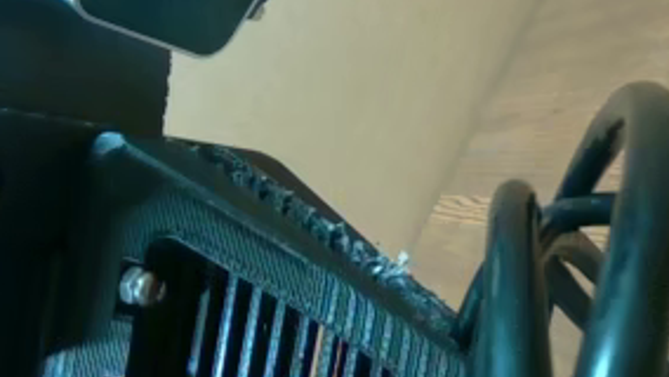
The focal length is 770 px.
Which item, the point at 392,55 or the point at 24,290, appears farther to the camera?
the point at 392,55

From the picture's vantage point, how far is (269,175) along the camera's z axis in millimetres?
161

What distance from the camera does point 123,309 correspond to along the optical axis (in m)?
0.140

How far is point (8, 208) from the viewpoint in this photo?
13.2 centimetres

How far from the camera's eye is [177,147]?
5.61 inches

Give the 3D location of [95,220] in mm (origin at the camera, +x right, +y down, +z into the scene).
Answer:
(-39, 6, 140)

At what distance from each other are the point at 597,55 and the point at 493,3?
271 millimetres

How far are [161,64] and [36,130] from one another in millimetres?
55

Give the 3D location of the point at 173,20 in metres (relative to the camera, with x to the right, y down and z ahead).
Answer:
(-0.030, -0.033, 0.160)

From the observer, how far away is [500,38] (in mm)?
1077

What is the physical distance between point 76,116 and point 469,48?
94.8 centimetres

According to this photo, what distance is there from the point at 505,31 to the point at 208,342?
1.007 meters

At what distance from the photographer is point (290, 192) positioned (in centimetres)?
15.6

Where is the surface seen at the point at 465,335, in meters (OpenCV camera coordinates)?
(0.022, 0.025, 0.126)

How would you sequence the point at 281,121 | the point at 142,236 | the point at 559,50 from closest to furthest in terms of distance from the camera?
the point at 142,236 < the point at 559,50 < the point at 281,121

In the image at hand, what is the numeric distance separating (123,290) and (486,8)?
100.3cm

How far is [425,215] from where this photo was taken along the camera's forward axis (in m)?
1.049

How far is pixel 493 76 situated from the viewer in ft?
3.532

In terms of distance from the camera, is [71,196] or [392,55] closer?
[71,196]

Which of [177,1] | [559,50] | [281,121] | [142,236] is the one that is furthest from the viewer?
[281,121]

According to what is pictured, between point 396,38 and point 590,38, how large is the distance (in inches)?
10.73

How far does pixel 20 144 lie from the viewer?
132mm

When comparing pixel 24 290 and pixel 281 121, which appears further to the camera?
pixel 281 121
